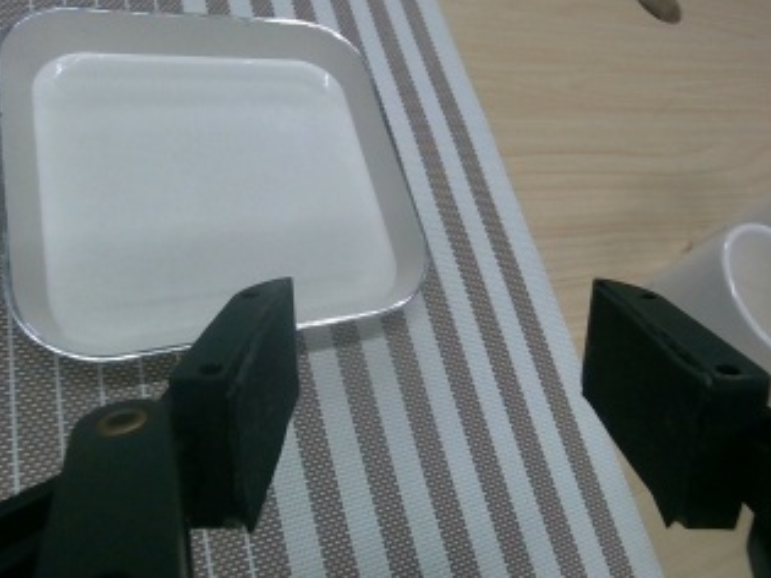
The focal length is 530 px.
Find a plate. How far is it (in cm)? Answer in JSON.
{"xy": [201, 175], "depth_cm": 22.3}
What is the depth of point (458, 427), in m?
0.220
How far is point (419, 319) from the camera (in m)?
0.233
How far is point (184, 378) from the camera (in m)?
0.070
